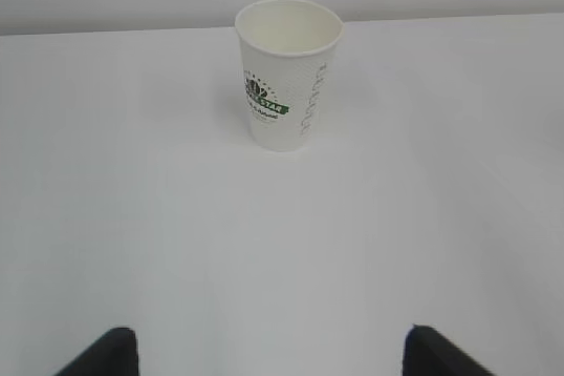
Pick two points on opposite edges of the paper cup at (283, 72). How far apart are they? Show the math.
True size ≈ 7.7 cm
Endpoints: (242, 61), (325, 85)
Size in pixels = sqrt((325 - 242)^2 + (85 - 61)^2) = 86 px
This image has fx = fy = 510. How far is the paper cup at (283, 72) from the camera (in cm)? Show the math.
Depth = focal length * true size / size in pixels = 510 * 7.7 / 86 = 45.7 cm
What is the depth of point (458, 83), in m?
0.586
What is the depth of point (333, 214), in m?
0.464
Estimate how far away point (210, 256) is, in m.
0.429
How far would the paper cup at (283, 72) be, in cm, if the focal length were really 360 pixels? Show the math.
Depth = focal length * true size / size in pixels = 360 * 7.7 / 86 = 32.2 cm
